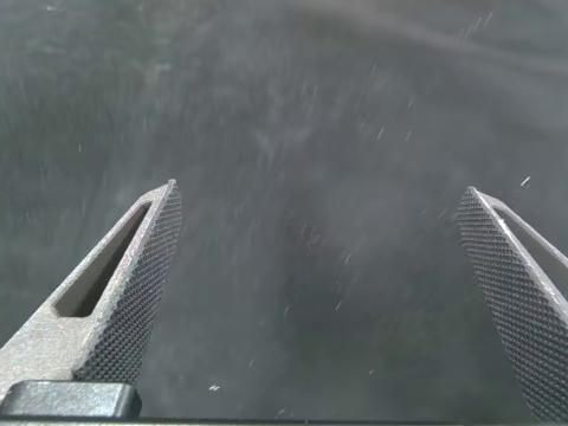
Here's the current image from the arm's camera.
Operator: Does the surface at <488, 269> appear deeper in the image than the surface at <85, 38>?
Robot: no
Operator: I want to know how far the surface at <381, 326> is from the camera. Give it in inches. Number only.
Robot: 8.1
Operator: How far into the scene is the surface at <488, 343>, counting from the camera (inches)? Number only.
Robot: 8.2
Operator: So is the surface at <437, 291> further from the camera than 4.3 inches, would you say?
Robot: yes
